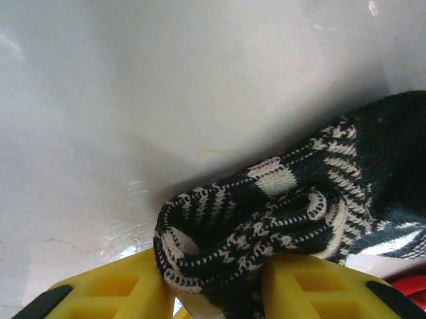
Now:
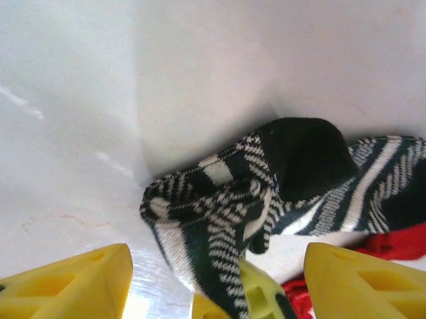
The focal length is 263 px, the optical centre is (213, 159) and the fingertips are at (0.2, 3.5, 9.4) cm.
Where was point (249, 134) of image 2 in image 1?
[338, 123]
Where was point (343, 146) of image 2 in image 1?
out of view
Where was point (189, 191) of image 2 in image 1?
[231, 210]
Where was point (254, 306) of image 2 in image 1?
out of view
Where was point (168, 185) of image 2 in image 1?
[198, 202]
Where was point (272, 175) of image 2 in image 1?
[365, 186]
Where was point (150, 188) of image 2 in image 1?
[169, 205]
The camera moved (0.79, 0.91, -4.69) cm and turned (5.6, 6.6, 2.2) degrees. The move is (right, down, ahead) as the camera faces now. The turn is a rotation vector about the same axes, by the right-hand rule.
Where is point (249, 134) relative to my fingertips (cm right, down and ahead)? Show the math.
Match in image 1: (338, 123)
Lens distortion: small
Without the rotation = (338, 123) rotated by (-5.6, -6.6, -2.2) degrees = (301, 146)
Parallax in x = 301 - 249 = 52 px
Pixels from centre = 301 - 213 = 88 px
Depth = (focal length * move right - pixels from centre * move ahead) / parallax = (263 * 0.79 - 88 * (-4.69)) / 52 = (207.77 - (-412.72)) / 52 = 620.49 / 52 = 11.9 cm
Right of the camera = (x - centre x) * depth / focal length = (249 - 213) * 11.9 / 263 = 1.6 cm
Down from the camera = (y - centre y) * depth / focal length = (134 - 159) * 11.9 / 263 = -1.1 cm
Offset = (right, down, depth) - fingertips = (1.6, -1.1, 11.9) - (0.2, 3.5, 9.4) = (1.4, -4.6, 2.5) cm
Would closing now pinch that exact spot? no
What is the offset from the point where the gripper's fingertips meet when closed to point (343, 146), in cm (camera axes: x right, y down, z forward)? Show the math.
Match in image 1: out of view, so can't triangulate
Depth: about 12.2 cm
Right of the camera = (x - centre x) * depth / focal length = (343 - 213) * 12.2 / 263 = 6.0 cm
Down from the camera = (y - centre y) * depth / focal length = (146 - 159) * 12.2 / 263 = -0.6 cm
Offset = (right, down, depth) - fingertips = (6.0, -0.6, 12.2) - (0.2, 3.5, 9.4) = (5.8, -4.1, 2.8) cm
Would closing now pinch that exact spot? no
